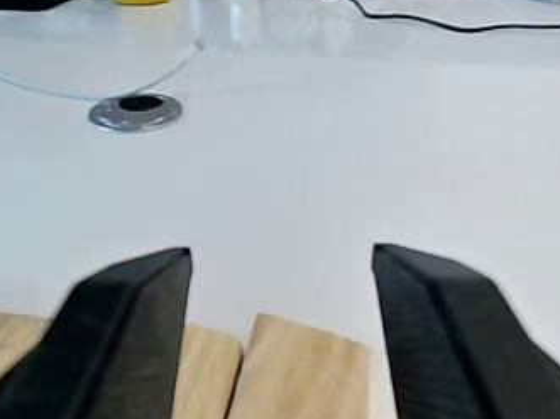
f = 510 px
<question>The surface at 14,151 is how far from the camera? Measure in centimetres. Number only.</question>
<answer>28.6</answer>
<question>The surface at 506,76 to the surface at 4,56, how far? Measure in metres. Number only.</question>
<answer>0.396</answer>
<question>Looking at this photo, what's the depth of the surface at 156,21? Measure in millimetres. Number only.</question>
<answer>526</answer>
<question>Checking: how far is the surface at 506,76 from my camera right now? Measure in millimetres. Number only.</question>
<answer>392</answer>
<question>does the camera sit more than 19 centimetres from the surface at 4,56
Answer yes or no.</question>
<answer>Yes</answer>
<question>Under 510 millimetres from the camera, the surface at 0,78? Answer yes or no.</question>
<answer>Yes</answer>
